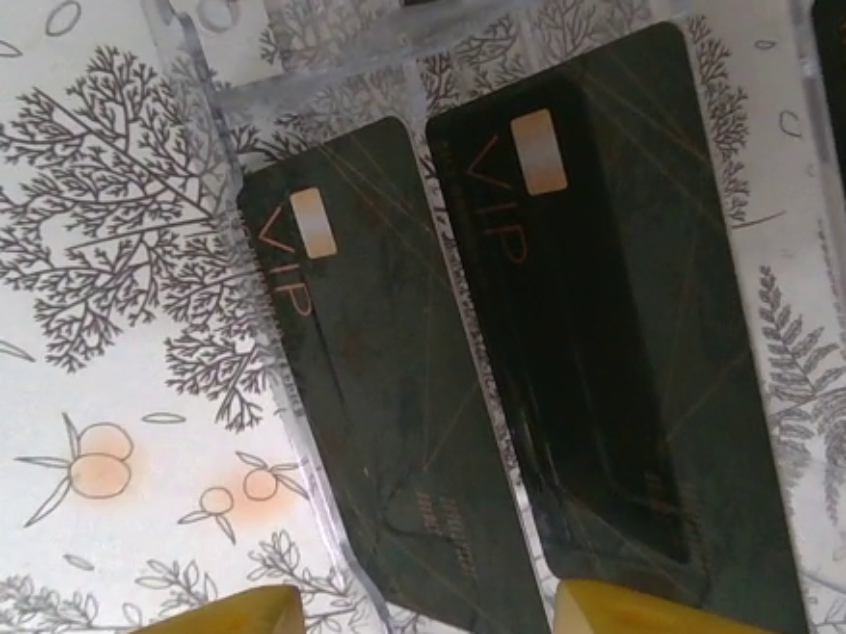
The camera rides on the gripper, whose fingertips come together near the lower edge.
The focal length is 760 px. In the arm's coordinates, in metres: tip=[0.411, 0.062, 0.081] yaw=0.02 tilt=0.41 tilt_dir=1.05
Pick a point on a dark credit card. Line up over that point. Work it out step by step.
Dark credit card: at (342, 224)
Where the gripper would land: (377, 512)
Offset right in the image ≈ -0.006 m
Offset up in the image ≈ 0.050 m
Image right, in the arm's axes = (cos(yaw), sin(yaw)) = (cos(0.02), sin(0.02)) = (1.000, 0.020)
Image up, in the arm's axes = (-sin(yaw), cos(yaw)) = (-0.020, 1.000)
Move = offset right × image right + offset up × image up = -0.006 × (1.000, 0.020) + 0.050 × (-0.020, 1.000) = (-0.007, 0.050) m
Goal = tip + move = (0.411, 0.062) + (-0.007, 0.050) = (0.404, 0.112) m
Length of the move = √((-0.007)² + 0.050²) = 0.050 m
Already lined up (within 0.02 m)? 0.050 ≥ 0.02, so no
